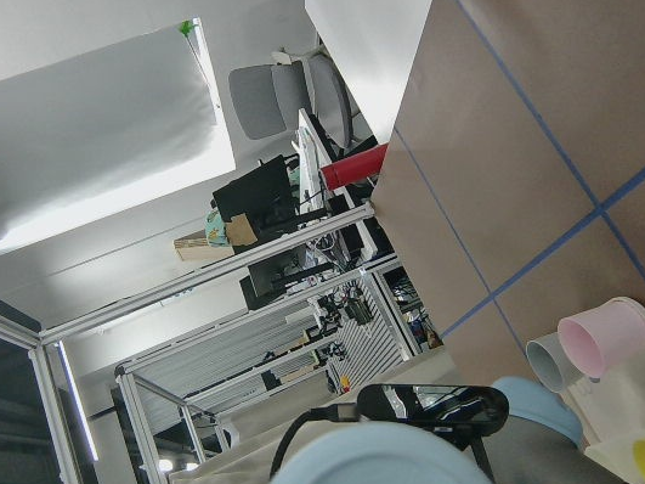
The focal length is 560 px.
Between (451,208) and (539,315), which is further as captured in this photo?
(451,208)

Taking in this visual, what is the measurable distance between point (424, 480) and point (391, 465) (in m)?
0.014

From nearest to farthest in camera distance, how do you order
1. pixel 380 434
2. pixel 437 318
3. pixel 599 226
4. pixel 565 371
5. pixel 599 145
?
pixel 380 434 < pixel 599 145 < pixel 599 226 < pixel 565 371 < pixel 437 318

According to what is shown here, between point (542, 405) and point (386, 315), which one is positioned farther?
point (386, 315)

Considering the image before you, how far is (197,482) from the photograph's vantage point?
69.32 inches

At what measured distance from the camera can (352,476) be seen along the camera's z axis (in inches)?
9.33

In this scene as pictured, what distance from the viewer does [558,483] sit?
41.5 cm

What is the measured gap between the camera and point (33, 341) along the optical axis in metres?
1.327

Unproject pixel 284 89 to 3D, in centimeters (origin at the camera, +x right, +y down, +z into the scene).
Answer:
(-21.0, -85.1, 311.1)

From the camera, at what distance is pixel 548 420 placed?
44.9 cm

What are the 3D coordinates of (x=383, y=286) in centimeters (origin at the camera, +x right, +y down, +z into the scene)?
(22.2, 16.2, 206.3)

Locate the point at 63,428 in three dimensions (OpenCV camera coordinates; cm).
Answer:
(-59.8, 43.1, 130.6)

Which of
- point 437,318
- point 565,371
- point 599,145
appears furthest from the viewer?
point 437,318

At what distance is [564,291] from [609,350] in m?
0.191

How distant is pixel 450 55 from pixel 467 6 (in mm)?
98

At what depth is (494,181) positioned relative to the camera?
87.9 centimetres

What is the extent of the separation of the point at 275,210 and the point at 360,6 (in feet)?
3.913

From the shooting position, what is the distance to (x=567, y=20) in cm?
60.3

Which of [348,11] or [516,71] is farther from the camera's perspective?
[348,11]

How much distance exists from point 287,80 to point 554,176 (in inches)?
98.95

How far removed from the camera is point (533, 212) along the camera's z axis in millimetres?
811

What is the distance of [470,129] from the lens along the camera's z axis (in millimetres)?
889

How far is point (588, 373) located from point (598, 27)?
395 mm
